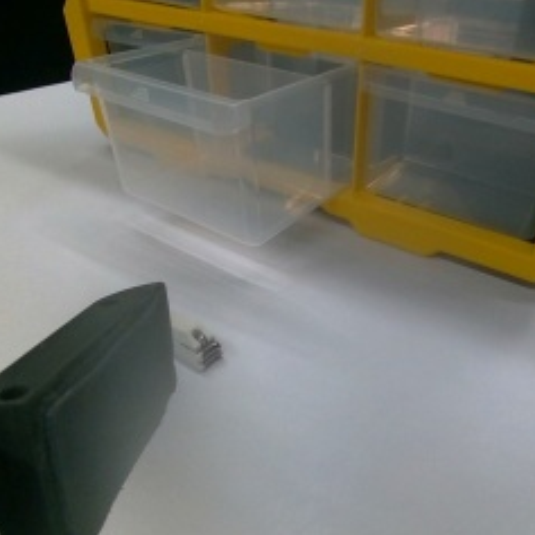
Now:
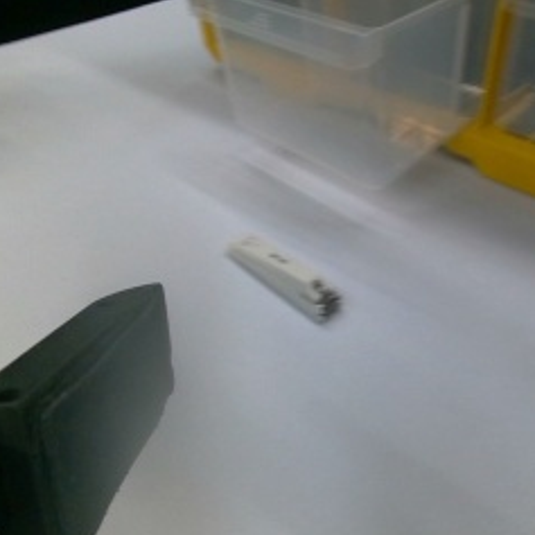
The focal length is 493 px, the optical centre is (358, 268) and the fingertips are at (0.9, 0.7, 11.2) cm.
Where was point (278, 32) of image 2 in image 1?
[156, 104]
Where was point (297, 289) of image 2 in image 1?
[177, 338]
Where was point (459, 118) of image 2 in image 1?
[333, 183]
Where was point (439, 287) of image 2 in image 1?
[318, 331]
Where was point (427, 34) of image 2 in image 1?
[296, 109]
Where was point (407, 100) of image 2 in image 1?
[281, 166]
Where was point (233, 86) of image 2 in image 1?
[119, 157]
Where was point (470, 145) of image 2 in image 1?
[345, 207]
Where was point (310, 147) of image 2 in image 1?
[194, 210]
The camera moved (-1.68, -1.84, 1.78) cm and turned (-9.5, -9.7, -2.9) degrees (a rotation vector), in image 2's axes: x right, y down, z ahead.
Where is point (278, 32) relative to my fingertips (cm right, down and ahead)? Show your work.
In image 1: (156, 104)
Lens distortion: small
With the camera's turn undone = (156, 104) rotated by (9.5, 9.7, 2.9) degrees = (248, 10)
Shift in x = 248 − 278 = -30 px
Pixels from centre = 248 − 358 = -110 px
Depth = (focal length × move right − pixels from centre × move ahead) ÷ shift = (493 × (-1.68) − (-110) × 1.78) ÷ (-30) = (-828.24 − (-195.8)) ÷ (-30) = -632.44 ÷ (-30) = 21.1 cm
Right of the camera = (x − centre x) × depth ÷ focal length = (278 − 358) × 21.1 ÷ 493 = -3.4 cm
Down from the camera = (y − centre y) × depth ÷ focal length = (32 − 268) × 21.1 ÷ 493 = -10.1 cm
From the fingertips = (right, down, depth) − fingertips = (-3.4, -10.1, 21.1) − (0.9, 0.7, 11.2) = (-4.3, -10.8, 9.9) cm
If I closed now, would that point be between the fingertips? no
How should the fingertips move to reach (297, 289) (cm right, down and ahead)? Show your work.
In image 1: (177, 338)
Lens distortion: small
With the camera's turn undone = (177, 338) rotated by (9.5, 9.7, 2.9) degrees = (267, 248)
Shift in y = 248 − 289 = -41 px
Pixels from centre = 248 − 268 = -20 px
Depth = (focal length × move down − pixels from centre × move ahead) ÷ shift = (493 × (-1.84) − (-20) × 1.78) ÷ (-41) = (-907.12 − (-35.6)) ÷ (-41) = -871.52 ÷ (-41) = 21.3 cm
Right of the camera = (x − centre x) × depth ÷ focal length = (297 − 358) × 21.3 ÷ 493 = -2.6 cm
Down from the camera = (y − centre y) × depth ÷ focal length = (289 − 268) × 21.3 ÷ 493 = 0.9 cm
From the fingertips = (right, down, depth) − fingertips = (-2.6, 0.9, 21.3) − (0.9, 0.7, 11.2) = (-3.5, 0.2, 10.1) cm
If I closed now, would that point be between the fingertips? no
